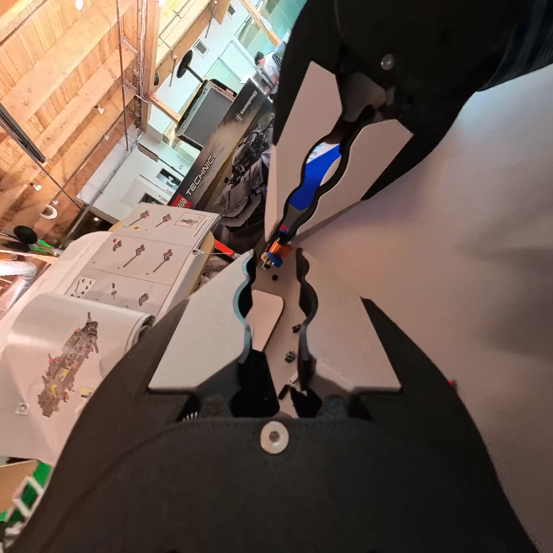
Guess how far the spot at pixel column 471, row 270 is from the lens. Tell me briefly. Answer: 22.5 cm, roughly.
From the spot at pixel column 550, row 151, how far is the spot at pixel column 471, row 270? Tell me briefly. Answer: Close to 13.7 cm.
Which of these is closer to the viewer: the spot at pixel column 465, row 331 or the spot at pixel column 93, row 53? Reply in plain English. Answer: The spot at pixel column 465, row 331, by the look of it.
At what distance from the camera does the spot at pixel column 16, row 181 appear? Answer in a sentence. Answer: I'd say 403.2 cm.
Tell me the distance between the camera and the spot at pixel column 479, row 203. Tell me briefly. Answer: Close to 25.1 cm.
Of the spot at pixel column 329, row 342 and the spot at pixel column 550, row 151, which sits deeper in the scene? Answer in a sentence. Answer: The spot at pixel column 550, row 151 is deeper.
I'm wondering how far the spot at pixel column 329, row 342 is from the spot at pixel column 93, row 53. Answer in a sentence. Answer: My estimate is 641.2 cm.
